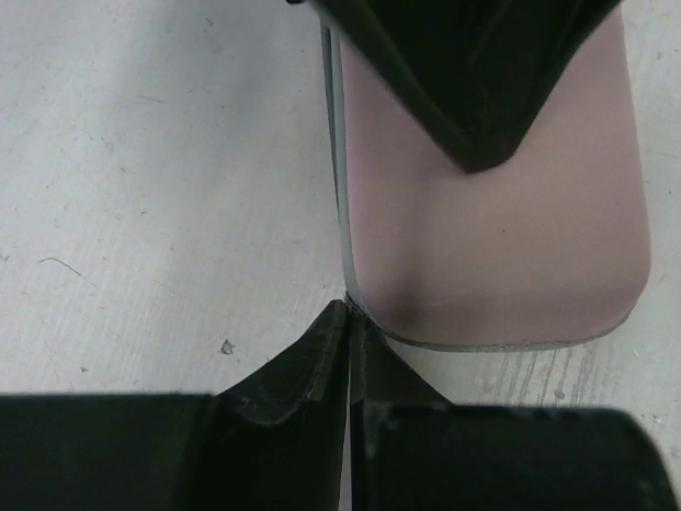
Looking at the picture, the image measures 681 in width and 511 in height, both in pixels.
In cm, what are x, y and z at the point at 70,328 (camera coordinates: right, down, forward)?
(-9.5, 2.6, 17.1)

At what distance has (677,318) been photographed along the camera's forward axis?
5.41 inches

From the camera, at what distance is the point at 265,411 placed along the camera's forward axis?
6.9 centimetres

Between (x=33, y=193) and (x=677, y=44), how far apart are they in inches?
9.14

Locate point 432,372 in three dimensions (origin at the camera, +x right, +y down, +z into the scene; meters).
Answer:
(0.029, 0.037, 0.147)

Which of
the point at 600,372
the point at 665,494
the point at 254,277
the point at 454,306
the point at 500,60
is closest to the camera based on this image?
the point at 665,494

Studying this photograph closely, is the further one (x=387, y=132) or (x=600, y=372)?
(x=600, y=372)

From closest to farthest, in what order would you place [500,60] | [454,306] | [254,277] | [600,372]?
[500,60]
[454,306]
[600,372]
[254,277]

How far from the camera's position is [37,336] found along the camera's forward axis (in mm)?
172

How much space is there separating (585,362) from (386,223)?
83mm

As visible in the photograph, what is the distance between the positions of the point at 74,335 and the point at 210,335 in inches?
1.98

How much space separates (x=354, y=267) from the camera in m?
0.11

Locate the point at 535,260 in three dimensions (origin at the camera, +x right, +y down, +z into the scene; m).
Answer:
(0.043, 0.001, 0.102)

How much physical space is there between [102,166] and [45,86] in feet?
0.14

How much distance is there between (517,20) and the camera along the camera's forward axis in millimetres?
66

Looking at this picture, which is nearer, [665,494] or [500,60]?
[665,494]

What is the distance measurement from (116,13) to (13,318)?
0.396ft

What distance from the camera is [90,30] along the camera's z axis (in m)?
0.19

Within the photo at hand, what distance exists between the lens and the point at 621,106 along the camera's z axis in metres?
0.10

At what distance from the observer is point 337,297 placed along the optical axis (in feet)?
0.51

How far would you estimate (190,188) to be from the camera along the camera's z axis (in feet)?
0.56

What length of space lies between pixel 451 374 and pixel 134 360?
10.7 cm

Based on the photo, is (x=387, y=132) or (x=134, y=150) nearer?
(x=387, y=132)
